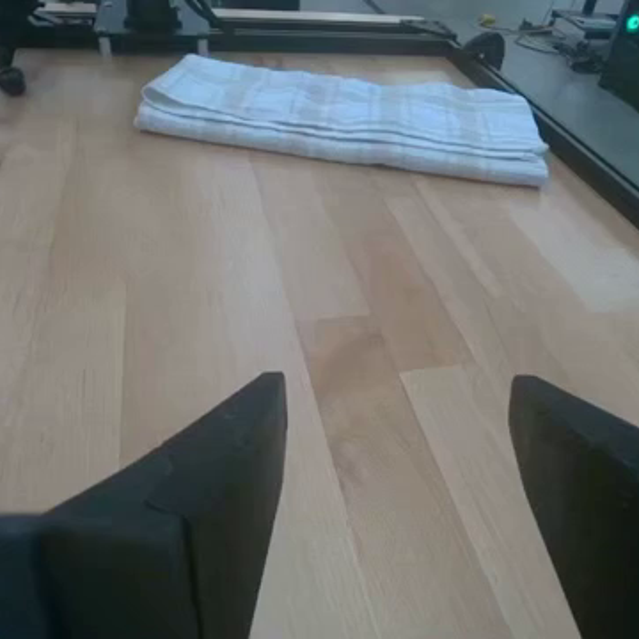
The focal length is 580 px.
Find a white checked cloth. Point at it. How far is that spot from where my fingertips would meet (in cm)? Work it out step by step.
Where the fingertips would meet: pixel (391, 413), depth ≈ 10.9 cm
White checked cloth: pixel (442, 130), depth ≈ 50.5 cm
Forward = object depth - fingertip depth = 50.5 - 10.9 = 39.6 cm
Right of the fingertips ≈ 8.4 cm
Down from the fingertips ≈ -18.2 cm
Total distance = √(forward² + right² + down²) = √(39.6² + 8.4² + (-18.2)²) = 44.4 cm
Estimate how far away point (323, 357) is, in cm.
30.8
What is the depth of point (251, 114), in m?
0.500
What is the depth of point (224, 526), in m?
0.073
